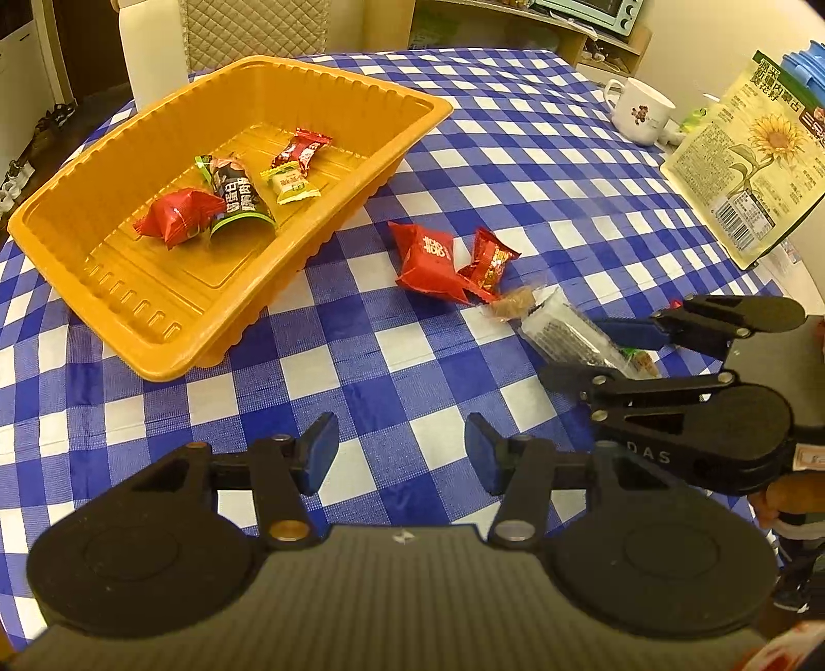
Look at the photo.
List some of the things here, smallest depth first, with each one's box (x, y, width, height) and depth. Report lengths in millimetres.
- red snack packet: [134, 188, 91, 61]; 196 mm
- orange plastic basket: [9, 57, 443, 324]; 199 mm
- red snack packet: [389, 222, 80, 83]; 211 mm
- black snack packet: [195, 154, 81, 80]; 234 mm
- red snack packet: [458, 227, 62, 76]; 236 mm
- yellow candy packet: [260, 161, 60, 43]; 254 mm
- red snack packet: [271, 128, 61, 49]; 284 mm
- white mug: [603, 78, 72, 68]; 402 mm
- beige quilted chair: [178, 0, 237, 71]; 742 mm

